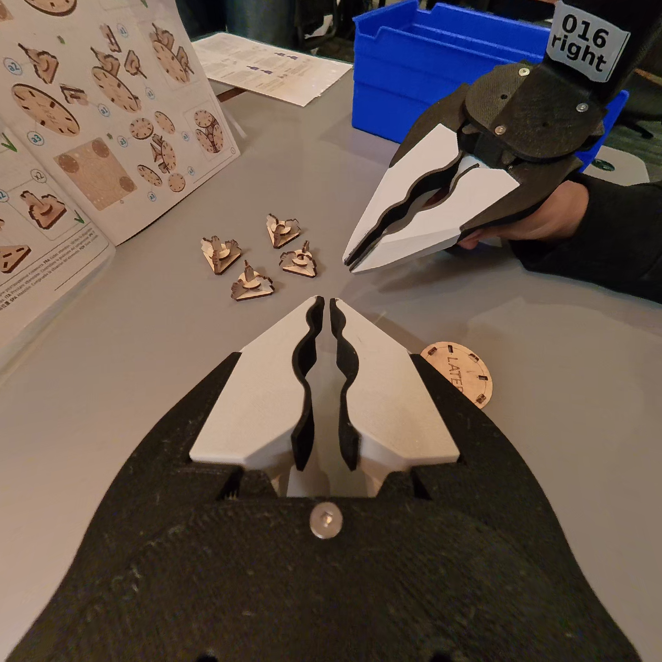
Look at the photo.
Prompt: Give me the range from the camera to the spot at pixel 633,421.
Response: Somewhere near 0.190 m.

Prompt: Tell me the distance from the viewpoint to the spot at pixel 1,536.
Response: It's 0.128 m away.

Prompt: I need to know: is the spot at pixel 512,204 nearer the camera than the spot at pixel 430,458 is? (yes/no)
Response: no

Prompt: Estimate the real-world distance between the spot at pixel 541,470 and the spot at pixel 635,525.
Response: They're about 0.052 m apart.

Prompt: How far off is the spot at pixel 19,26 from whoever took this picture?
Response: The depth is 0.164 m.

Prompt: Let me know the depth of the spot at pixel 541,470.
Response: It's about 0.168 m away.

